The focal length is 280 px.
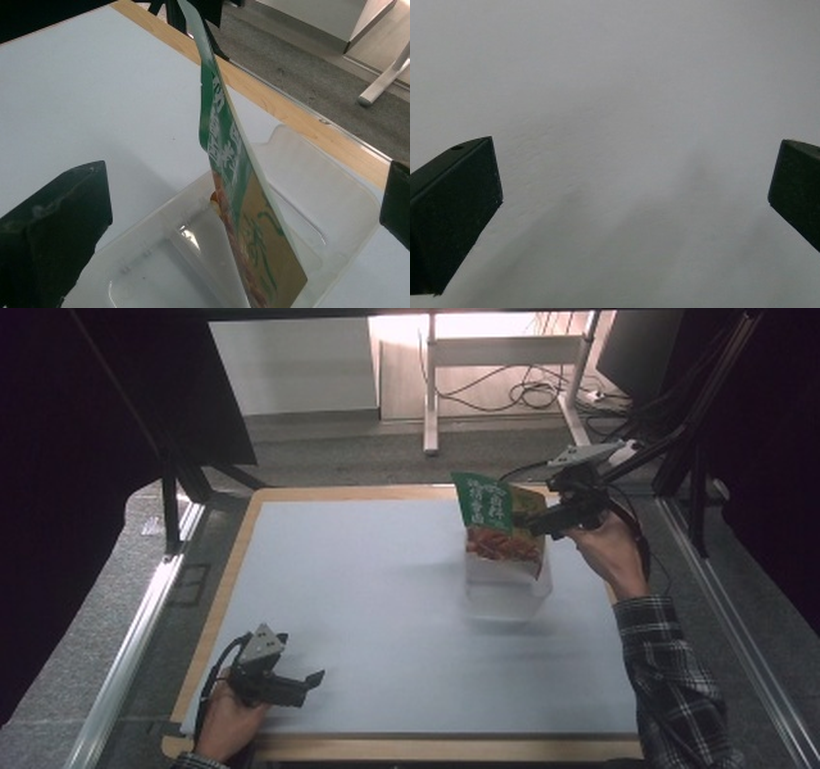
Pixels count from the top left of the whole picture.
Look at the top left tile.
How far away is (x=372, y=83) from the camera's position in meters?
1.343

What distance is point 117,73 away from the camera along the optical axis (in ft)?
1.478

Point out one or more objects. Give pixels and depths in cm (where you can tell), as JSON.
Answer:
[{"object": "container", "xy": [327, 212], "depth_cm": 28.8}, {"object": "bag", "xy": [232, 159]}]

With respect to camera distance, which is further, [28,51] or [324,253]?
[28,51]

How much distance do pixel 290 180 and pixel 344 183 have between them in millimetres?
67

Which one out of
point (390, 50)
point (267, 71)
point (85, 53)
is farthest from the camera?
point (390, 50)

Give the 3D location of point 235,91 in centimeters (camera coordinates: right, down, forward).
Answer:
(4.7, -9.6, 42.8)

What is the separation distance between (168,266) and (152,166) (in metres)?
0.124

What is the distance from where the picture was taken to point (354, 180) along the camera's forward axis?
242 mm

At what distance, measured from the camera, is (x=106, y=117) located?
0.399 meters

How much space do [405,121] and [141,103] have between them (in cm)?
135.2

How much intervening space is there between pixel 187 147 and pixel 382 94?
4.567 feet

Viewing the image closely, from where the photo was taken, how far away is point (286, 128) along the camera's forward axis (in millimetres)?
272

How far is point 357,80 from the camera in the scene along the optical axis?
1420 mm

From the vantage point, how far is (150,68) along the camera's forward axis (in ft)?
1.504

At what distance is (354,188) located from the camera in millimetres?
245

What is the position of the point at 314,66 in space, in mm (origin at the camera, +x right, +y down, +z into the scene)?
(599, -479, 1482)

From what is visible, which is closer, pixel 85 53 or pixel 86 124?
pixel 86 124
